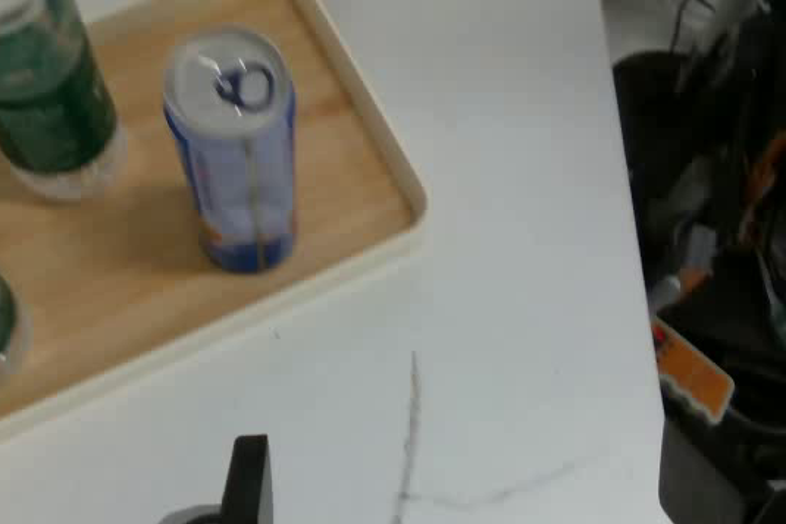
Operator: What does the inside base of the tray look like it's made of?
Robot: It looks like it's made of light-coloured wood.
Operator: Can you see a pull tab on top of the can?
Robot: Yes, there is a pull tab on top of the can.
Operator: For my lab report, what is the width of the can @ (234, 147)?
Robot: 2 inches.
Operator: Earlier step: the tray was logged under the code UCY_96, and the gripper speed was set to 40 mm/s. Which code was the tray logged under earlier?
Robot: The tray was logged under the code UCY_96.
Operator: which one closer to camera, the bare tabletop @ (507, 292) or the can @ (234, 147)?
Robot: The can.
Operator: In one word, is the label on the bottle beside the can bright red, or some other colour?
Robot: Green
